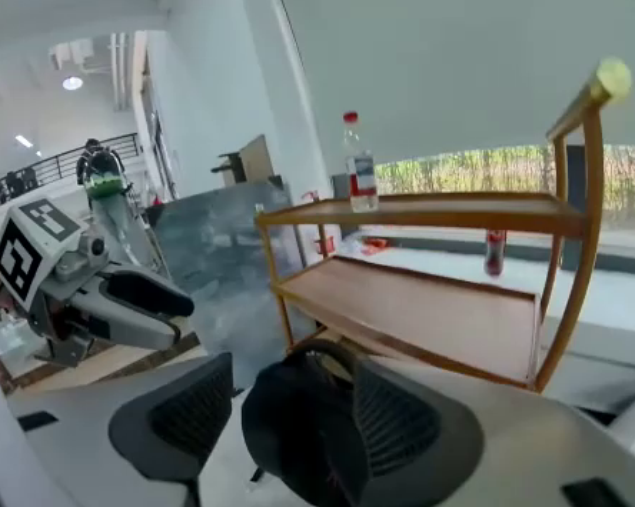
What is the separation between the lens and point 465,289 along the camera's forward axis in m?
0.479

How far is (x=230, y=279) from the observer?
75.5cm

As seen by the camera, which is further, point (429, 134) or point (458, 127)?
point (429, 134)

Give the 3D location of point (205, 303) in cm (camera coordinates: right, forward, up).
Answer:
(-39.6, 69.6, -18.3)

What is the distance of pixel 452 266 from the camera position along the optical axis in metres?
0.736

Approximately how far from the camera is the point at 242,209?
76.1 centimetres

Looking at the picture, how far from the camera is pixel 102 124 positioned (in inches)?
164.15

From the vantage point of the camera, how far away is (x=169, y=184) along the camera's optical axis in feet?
14.779

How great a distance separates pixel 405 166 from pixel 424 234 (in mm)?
310

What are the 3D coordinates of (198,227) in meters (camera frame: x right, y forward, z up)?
(-0.401, 0.656, 0.087)

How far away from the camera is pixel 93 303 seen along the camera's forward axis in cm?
11.5

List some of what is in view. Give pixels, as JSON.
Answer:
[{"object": "bag", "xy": [303, 439]}]

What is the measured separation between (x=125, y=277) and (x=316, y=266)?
641 millimetres

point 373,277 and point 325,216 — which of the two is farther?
point 373,277

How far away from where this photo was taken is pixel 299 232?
92.5 centimetres

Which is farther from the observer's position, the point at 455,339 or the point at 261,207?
the point at 261,207

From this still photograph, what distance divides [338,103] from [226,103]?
0.682 meters

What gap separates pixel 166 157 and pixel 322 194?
505.0 centimetres
